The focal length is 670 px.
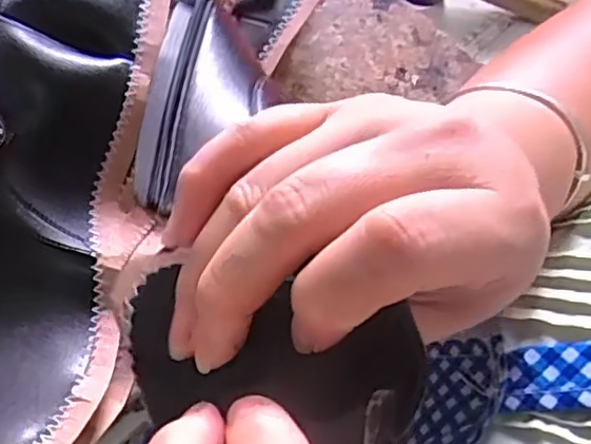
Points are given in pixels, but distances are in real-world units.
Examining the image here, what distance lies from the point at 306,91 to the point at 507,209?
310mm

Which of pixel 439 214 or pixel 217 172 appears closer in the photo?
pixel 439 214

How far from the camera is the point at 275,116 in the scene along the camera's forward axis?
18.2 centimetres

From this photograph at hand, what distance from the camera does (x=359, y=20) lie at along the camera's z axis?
486 millimetres

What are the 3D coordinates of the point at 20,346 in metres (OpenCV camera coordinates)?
(-0.143, 0.065, 0.328)

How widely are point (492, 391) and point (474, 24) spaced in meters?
0.387

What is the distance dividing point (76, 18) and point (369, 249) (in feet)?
0.997

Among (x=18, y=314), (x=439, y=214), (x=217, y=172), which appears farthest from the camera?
(x=18, y=314)

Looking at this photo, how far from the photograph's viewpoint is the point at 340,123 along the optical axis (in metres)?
0.176

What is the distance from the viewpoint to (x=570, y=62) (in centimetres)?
28.5

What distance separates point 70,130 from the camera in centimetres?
36.2

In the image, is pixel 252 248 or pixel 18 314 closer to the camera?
pixel 252 248

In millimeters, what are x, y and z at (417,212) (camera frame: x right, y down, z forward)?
(24, -2, 142)

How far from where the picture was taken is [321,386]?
15.6 centimetres

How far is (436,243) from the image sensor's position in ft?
0.458

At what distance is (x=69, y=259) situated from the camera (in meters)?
0.350

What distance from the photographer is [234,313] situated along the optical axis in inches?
6.26

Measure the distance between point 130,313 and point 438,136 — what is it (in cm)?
11.4

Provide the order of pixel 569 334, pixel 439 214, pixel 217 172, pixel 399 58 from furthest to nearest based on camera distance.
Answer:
pixel 399 58 → pixel 569 334 → pixel 217 172 → pixel 439 214

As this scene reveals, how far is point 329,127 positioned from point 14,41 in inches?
9.87

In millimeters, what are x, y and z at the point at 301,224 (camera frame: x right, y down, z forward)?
(1, 1, 151)
